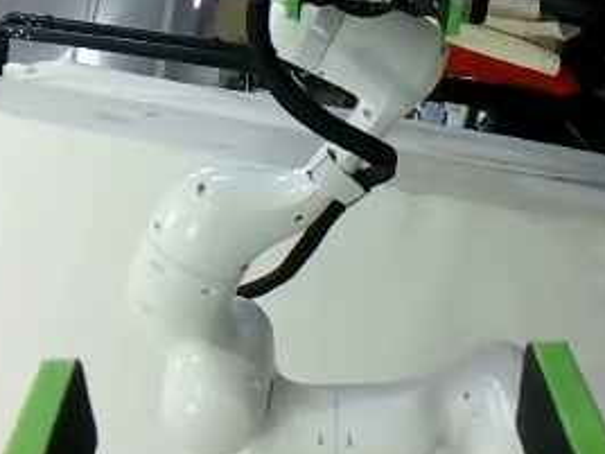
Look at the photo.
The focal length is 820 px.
Input: What's the depth of the spot at (310, 351) in this frame (m)? Answer in a sentence.
Output: The depth is 2.09 m.
Input: How far back from the lens is the spot at (281, 441) (m)? Tell me briefly.
Output: Looks like 0.85 m.
Input: Which is further into the scene, the spot at (208, 5) or the spot at (294, 348)? Tell me briefly.
Output: The spot at (208, 5), by depth.
Input: Could you tell me how far apart the spot at (443, 141) and the spot at (48, 123) really are (m)? Tell me briefly.
Output: Approximately 1.04 m.
Input: Okay, the spot at (48, 123) versus the spot at (443, 141): which one's closer to the camera? Answer in a sentence.
Output: That would be the spot at (48, 123).
Input: Compute the depth of the spot at (509, 211) in camera coordinates. (in m) Tell me briefly.
Output: 1.91 m or so.
Input: how far the spot at (294, 348) from the spot at (310, 351)
(in m) Tell me briefly.
Output: Somewhere around 0.04 m.
Input: how far is it the spot at (509, 211) to the spot at (208, 5)
(in m) Tell me briefly.
Output: Close to 4.67 m.
